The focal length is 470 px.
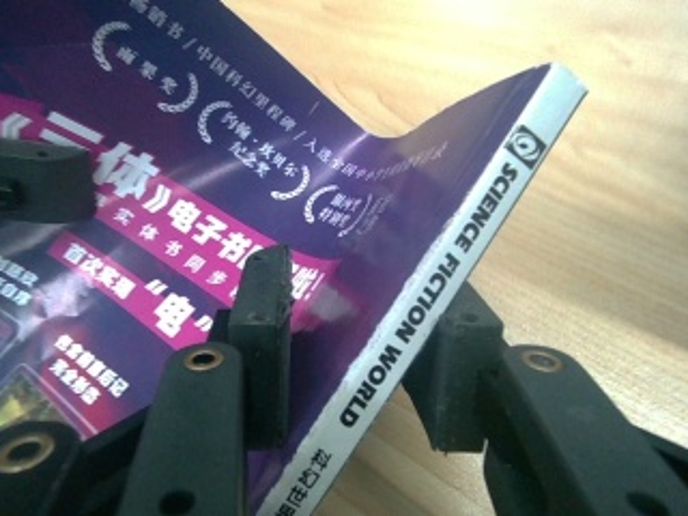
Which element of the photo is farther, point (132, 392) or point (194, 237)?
point (194, 237)

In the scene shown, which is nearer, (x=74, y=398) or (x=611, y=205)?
(x=74, y=398)

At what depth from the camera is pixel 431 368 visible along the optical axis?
7.6 centimetres

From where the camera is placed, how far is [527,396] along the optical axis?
63 millimetres

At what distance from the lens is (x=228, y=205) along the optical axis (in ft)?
0.52

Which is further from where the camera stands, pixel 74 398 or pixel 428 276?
pixel 74 398

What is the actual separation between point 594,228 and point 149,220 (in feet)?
0.46

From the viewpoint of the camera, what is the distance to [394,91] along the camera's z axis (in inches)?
7.64

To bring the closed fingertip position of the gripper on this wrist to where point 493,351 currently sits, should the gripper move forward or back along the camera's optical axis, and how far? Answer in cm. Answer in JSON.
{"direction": "back", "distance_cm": 4.0}

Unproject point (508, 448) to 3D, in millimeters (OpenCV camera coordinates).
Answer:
(22, 26, 66)

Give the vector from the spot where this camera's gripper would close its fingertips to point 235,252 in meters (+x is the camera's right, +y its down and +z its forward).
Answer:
(-0.035, -0.008, 0.039)

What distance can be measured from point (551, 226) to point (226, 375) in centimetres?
11.9

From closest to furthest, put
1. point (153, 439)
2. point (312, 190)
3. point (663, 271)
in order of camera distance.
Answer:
1. point (153, 439)
2. point (663, 271)
3. point (312, 190)

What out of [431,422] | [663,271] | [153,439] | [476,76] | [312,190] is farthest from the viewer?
[476,76]

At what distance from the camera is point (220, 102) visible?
15.9 centimetres

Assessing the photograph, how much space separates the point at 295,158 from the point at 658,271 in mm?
116

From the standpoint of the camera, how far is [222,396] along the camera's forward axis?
0.06m

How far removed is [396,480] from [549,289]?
2.67 inches

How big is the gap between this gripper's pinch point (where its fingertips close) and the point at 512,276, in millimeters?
58

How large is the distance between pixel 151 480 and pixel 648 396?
0.389 ft

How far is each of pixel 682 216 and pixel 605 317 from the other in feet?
0.14

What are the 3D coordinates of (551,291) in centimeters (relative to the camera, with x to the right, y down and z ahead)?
(5.8, 0.9, 13.7)

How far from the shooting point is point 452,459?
0.387 feet

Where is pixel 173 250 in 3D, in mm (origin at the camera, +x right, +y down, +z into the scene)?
(-57, -3, 151)

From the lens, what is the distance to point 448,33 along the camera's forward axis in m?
0.21

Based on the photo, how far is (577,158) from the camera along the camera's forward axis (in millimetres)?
161

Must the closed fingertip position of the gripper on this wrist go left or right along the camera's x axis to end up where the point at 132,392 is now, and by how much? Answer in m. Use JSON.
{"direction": "left", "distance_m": 0.053}
